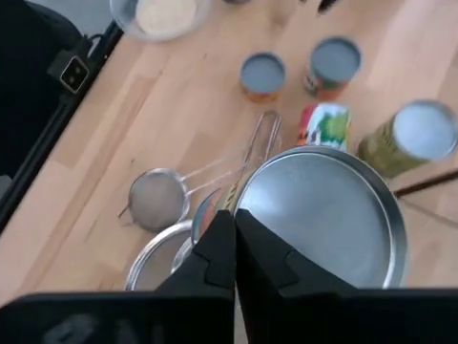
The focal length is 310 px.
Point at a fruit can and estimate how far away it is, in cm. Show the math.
Location: (325, 116)
Edge pixels: (299, 122), (348, 128)
Apparent size = sqrt((348 - 299)^2 + (128 - 122)^2) = 49 px
Actual size: about 5.9 cm
Distance = focal length * actual size / apparent size = 310 * 5.9 / 49 = 37.3 cm
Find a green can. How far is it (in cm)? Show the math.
Location: (417, 139)
Edge pixels: (392, 117), (427, 162)
Apparent size = sqrt((427 - 392)^2 + (162 - 117)^2) = 57 px
Actual size: about 5.8 cm
Distance = focal length * actual size / apparent size = 310 * 5.8 / 57 = 31.5 cm
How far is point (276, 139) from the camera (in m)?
0.439
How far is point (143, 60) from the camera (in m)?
0.488
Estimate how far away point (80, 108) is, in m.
0.481
